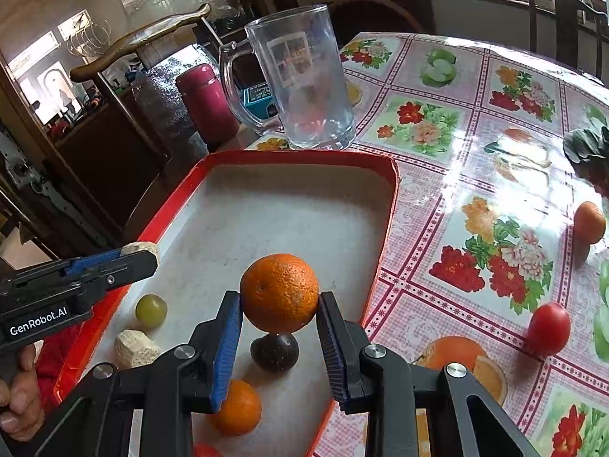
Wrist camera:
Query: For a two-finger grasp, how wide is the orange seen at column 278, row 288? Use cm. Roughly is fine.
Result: 3 cm
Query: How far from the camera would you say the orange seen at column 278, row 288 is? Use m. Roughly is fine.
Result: 0.11 m
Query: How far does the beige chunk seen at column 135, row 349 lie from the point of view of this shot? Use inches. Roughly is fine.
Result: 7 in
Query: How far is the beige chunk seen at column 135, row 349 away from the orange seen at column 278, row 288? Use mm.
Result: 132 mm
